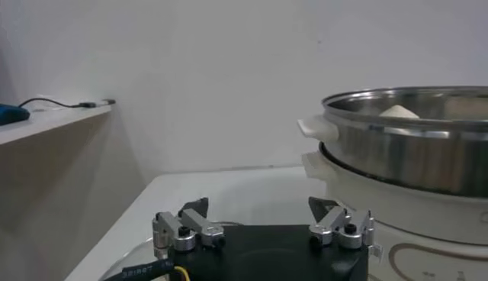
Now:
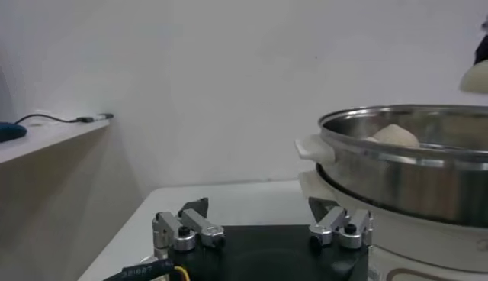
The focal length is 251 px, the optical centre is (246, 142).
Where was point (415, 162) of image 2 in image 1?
[420, 134]
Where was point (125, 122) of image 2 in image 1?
[127, 108]
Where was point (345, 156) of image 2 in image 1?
[349, 133]
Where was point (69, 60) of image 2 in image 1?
[70, 45]
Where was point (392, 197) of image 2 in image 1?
[396, 171]
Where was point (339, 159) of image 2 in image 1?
[343, 136]
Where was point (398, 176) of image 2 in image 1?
[402, 150]
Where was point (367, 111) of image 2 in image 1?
[370, 94]
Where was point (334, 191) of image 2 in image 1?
[337, 169]
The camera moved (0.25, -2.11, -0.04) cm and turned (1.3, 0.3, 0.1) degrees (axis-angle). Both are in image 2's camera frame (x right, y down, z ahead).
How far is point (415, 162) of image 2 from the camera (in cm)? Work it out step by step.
In image 1: (420, 134)
Lens distortion: small
With the camera's turn undone = (420, 134) rotated by (-1.3, -0.3, -0.1) degrees = (418, 139)
Parallax in y = 139 − 162 = -23 px
Pixels from centre = 139 − 142 = -3 px
Depth = (focal length × move down − pixels from centre × move ahead) ÷ parallax = (251 × (-2.11) − (-3) × (-0.04)) ÷ (-23) = (-529.61 − 0.12) ÷ (-23) = -529.73 ÷ (-23) = 23.0 cm
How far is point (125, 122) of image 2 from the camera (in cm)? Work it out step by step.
In image 1: (127, 108)
Lens distortion: small
With the camera's turn undone = (127, 108) rotated by (-1.3, -0.3, -0.1) degrees = (126, 114)
Parallax in y = 114 − 122 = -8 px, too small to triangulate
Depth ≈ 66.9 cm
